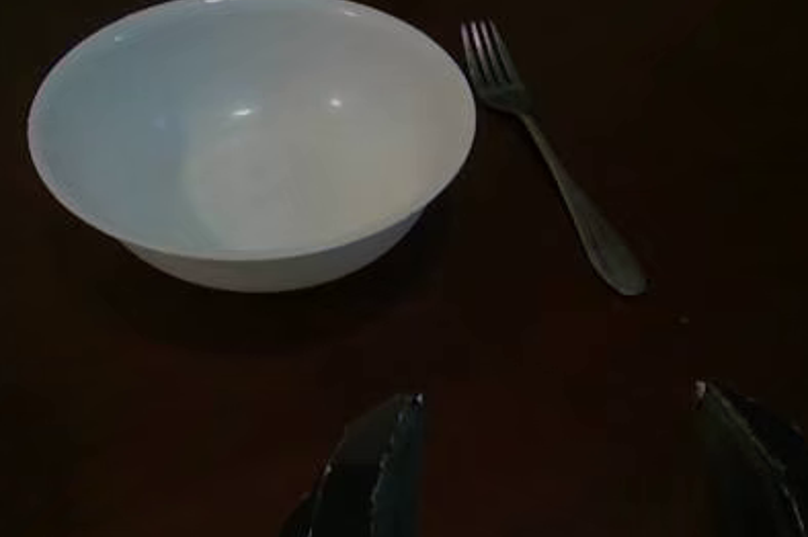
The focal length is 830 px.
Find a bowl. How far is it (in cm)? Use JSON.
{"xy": [251, 136], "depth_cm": 33.0}
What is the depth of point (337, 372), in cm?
27.7
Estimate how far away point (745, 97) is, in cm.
40.4
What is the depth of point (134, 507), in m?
0.241
